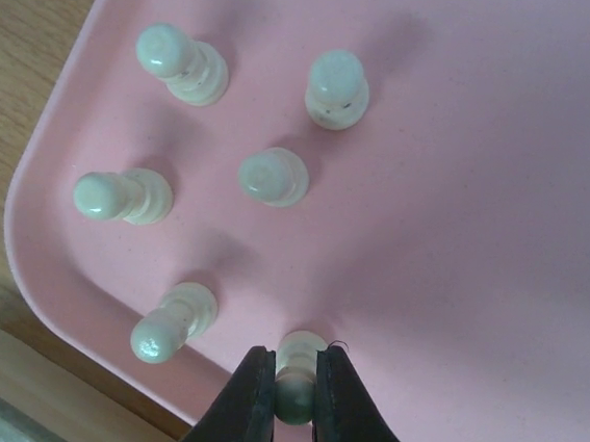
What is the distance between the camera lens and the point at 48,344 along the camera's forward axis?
5.09 inches

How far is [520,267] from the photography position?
105 mm

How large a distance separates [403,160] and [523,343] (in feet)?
0.19

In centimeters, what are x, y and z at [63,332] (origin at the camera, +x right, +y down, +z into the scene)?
(-6.4, 3.1, 11.1)

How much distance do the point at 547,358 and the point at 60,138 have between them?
0.14 metres

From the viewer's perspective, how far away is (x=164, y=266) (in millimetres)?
118

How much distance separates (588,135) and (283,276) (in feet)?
0.28

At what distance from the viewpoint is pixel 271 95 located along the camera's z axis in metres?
0.11

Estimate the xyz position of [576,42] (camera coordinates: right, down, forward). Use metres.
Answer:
(0.069, -0.043, 0.099)

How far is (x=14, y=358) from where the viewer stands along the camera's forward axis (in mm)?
122

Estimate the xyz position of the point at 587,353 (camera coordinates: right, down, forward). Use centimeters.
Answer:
(7.6, 3.4, 10.5)

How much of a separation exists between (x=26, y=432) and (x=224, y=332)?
0.06 m

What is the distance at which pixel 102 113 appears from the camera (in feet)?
0.38

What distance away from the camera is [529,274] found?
0.344ft

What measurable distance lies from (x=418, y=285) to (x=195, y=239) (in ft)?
0.21

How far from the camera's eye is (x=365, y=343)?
11.2cm

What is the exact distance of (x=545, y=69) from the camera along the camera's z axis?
0.328 feet

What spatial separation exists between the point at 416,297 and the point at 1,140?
0.435ft
